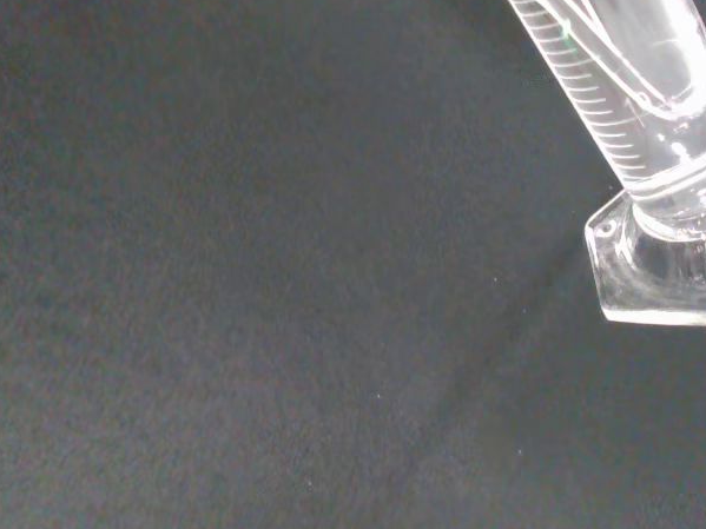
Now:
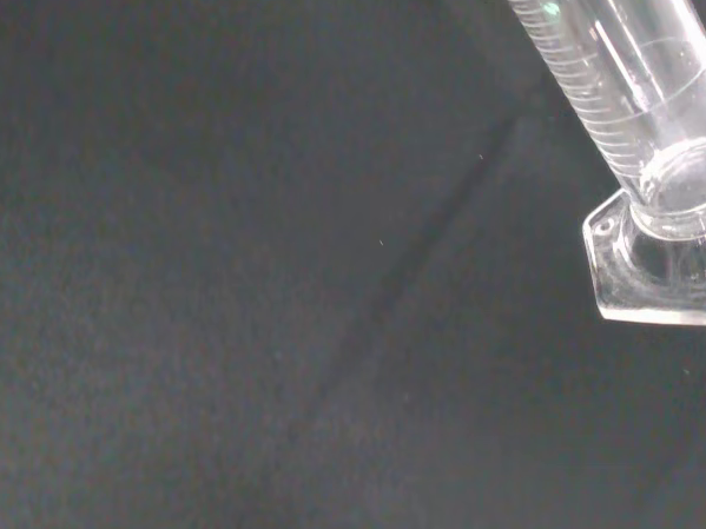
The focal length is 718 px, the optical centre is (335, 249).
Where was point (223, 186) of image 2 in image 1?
[326, 214]
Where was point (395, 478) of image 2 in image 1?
out of view
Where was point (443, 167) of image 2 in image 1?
[567, 199]
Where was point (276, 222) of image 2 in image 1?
[381, 253]
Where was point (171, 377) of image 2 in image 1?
[266, 417]
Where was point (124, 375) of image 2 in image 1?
[218, 412]
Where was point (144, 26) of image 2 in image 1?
[251, 47]
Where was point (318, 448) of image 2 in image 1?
[423, 507]
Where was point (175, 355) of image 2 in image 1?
[271, 393]
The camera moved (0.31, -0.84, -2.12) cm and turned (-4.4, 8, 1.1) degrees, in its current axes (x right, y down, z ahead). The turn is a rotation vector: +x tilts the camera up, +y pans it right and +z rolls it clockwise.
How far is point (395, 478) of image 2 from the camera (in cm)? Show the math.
Same point in image 1: out of view, so can't triangulate
Estimated depth ≈ 34.8 cm
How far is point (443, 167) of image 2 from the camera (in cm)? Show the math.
Same point in image 1: (567, 199)
Lens distortion: small
With the camera's turn undone = (567, 199) rotated by (4.4, -8, -1.1) degrees = (460, 142)
Parallax in y = 142 − 167 = -25 px
Pixels from centre = 142 − 249 = -107 px
Depth = (focal length × move down − pixels from centre × move ahead) / parallax = (718 × (-0.84) − (-107) × (-2.12)) / (-25) = (-603.12 − 226.84) / (-25) = -829.96 / (-25) = 33.2 cm
